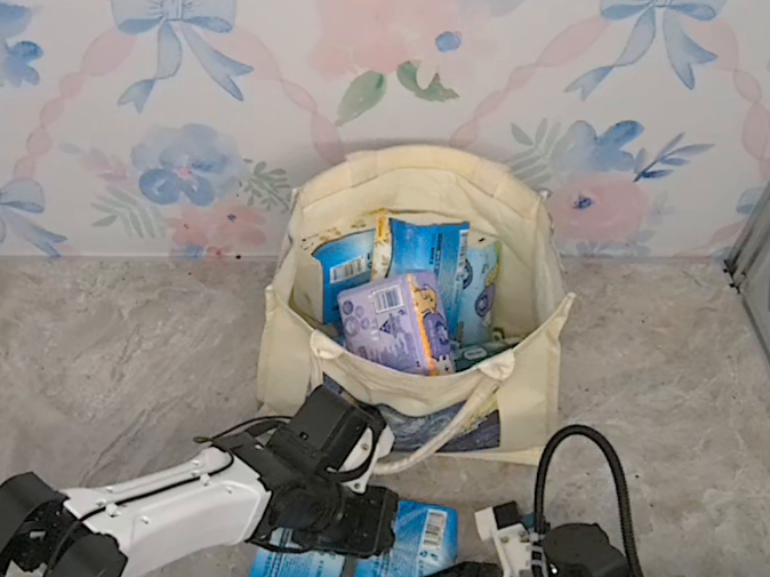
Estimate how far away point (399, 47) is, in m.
1.018
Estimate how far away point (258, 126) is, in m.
1.109
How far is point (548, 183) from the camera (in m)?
1.172
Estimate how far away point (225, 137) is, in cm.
111.4
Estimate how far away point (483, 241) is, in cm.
98.0
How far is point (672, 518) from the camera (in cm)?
98.6
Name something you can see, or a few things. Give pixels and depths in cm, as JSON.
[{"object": "floral blue tissue pack upright", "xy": [478, 257], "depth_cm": 96.6}, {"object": "purple tissue pack", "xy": [408, 320], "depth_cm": 85.2}, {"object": "blue tissue pack near bag", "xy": [345, 262], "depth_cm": 95.4}, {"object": "blue tissue pack barcode", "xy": [412, 247], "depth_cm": 90.4}]
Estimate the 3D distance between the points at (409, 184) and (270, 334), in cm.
26.5
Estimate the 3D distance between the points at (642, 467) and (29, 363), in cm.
78.3
